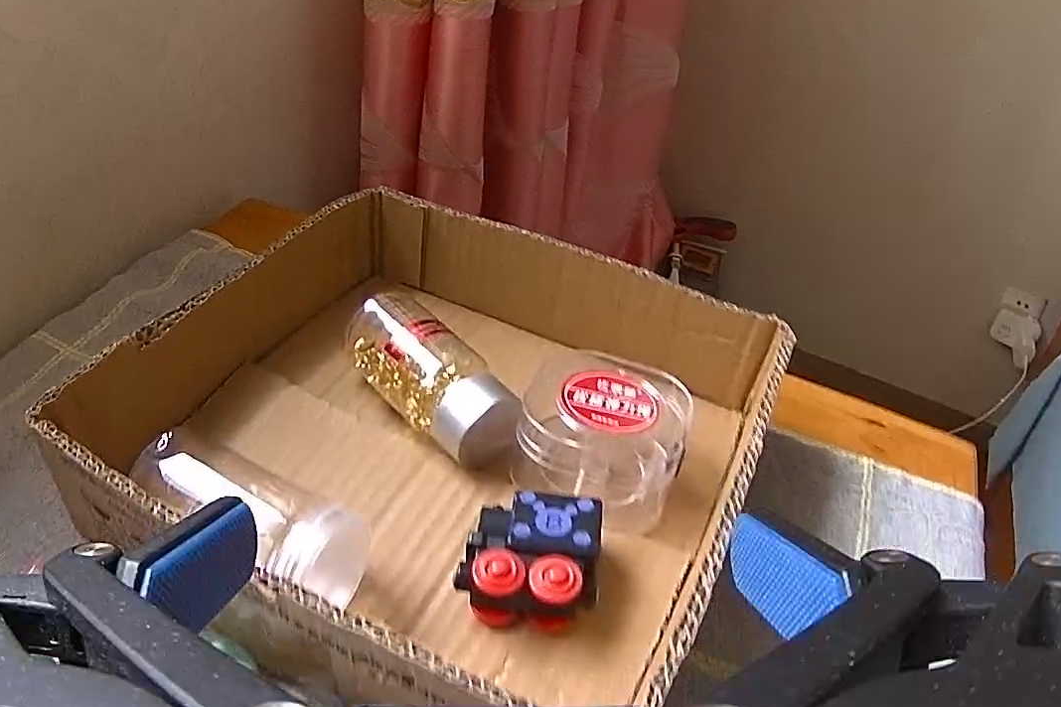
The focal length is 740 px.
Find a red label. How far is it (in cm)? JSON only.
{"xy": [606, 402], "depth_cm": 32.3}
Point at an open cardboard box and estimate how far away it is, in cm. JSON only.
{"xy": [751, 451], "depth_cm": 28.3}
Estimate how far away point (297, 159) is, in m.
0.625
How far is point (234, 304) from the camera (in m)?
0.350
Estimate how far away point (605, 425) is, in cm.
31.0
